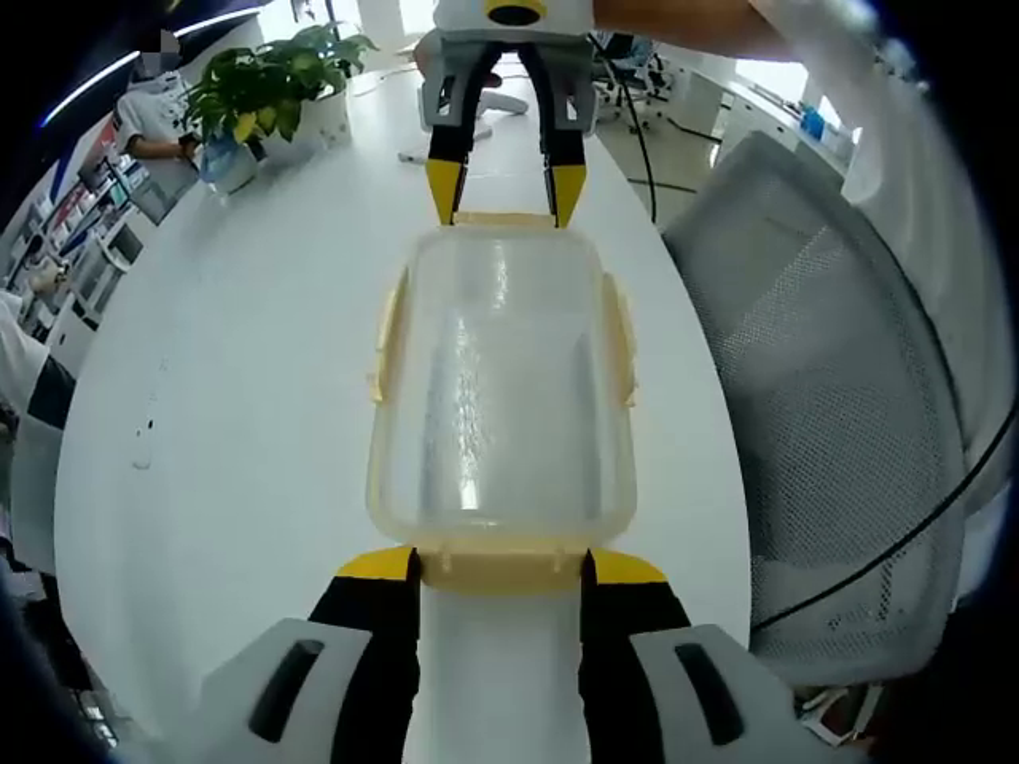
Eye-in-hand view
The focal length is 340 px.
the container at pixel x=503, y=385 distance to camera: 19.2 cm.
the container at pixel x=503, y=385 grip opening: 10.6 cm.
